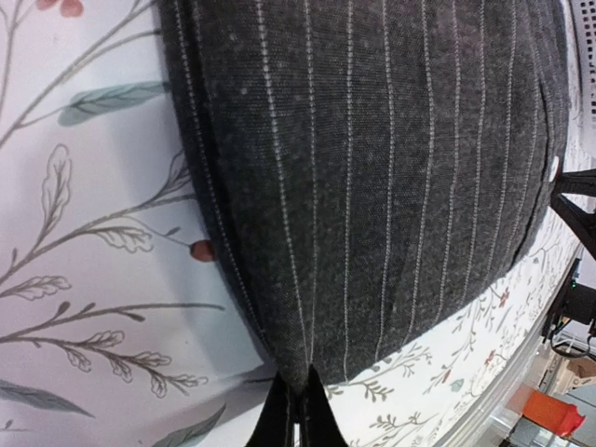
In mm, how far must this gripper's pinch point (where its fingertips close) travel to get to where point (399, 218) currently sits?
62

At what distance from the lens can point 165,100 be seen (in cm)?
6.1

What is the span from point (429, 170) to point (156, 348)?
0.325 feet

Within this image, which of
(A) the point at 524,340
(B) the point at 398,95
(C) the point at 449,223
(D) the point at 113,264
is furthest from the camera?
(A) the point at 524,340

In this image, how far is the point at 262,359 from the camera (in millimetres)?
89

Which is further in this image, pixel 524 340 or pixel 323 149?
pixel 524 340

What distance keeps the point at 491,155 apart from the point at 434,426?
19.7 centimetres

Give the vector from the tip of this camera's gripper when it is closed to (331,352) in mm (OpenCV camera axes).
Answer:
(12, -7, 6)

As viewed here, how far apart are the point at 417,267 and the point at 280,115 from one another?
0.077 m

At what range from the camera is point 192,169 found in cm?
6.7

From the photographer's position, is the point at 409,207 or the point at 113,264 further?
the point at 409,207

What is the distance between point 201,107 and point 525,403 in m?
0.961

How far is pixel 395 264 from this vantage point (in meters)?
0.104

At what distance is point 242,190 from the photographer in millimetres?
70

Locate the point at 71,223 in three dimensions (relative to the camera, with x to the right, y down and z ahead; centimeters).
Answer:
(-4.7, 0.1, 5.5)

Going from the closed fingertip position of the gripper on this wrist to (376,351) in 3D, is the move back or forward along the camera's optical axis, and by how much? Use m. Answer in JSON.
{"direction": "forward", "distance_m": 0.020}

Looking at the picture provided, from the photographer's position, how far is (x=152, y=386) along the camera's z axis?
0.072 meters

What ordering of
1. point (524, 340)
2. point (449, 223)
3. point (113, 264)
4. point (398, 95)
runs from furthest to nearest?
point (524, 340) > point (449, 223) > point (398, 95) > point (113, 264)

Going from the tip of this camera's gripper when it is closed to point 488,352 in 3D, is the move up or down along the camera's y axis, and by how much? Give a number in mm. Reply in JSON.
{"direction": "down", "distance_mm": 56}

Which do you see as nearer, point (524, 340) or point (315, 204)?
point (315, 204)

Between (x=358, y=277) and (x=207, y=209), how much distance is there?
0.169 feet

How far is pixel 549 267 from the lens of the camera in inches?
11.18

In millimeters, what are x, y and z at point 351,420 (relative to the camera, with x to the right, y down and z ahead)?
(26, 91, 123)

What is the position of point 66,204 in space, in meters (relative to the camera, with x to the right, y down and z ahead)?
(-0.047, -0.003, 0.054)

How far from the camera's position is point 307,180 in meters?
0.078

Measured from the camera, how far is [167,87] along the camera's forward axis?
6.0 centimetres

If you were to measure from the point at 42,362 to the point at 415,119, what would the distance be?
12.4cm
